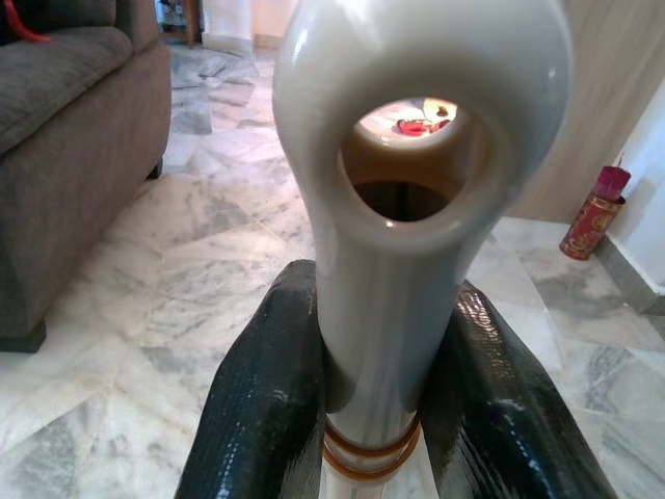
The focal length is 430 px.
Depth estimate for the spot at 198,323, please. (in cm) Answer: Around 99.3 cm.
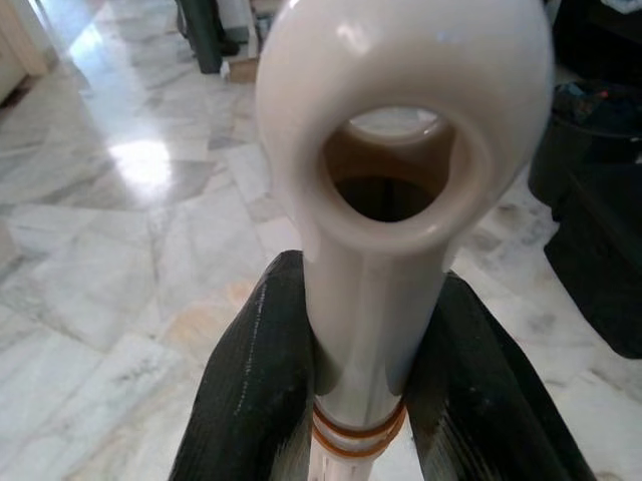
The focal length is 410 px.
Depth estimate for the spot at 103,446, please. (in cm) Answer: Around 78.5 cm.
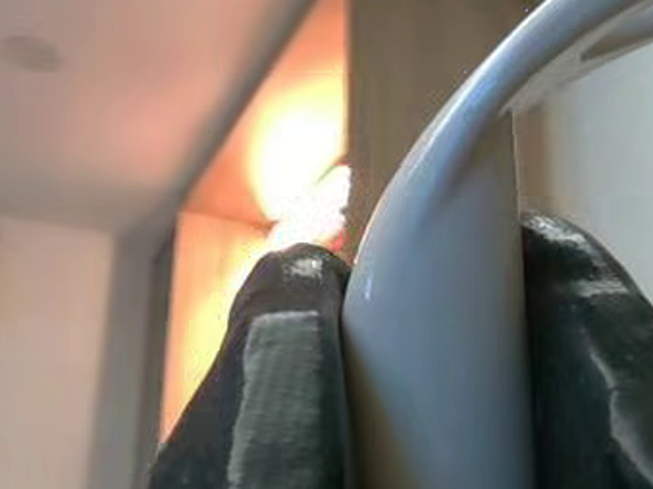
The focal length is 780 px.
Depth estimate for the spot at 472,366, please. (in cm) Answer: Around 7.2 cm.
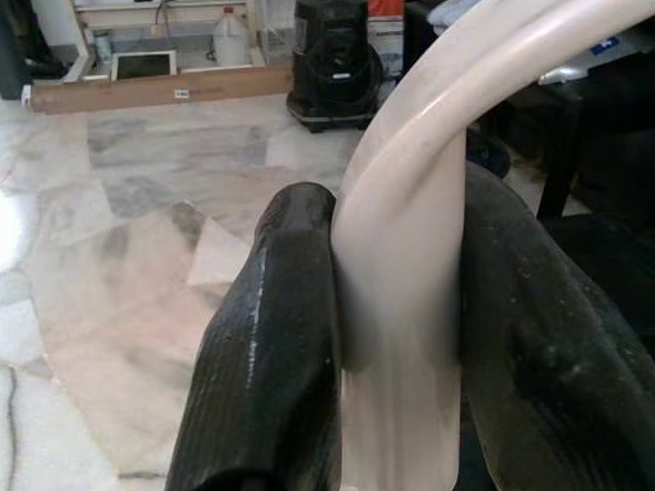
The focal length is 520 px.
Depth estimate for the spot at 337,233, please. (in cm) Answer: Around 7.1 cm.
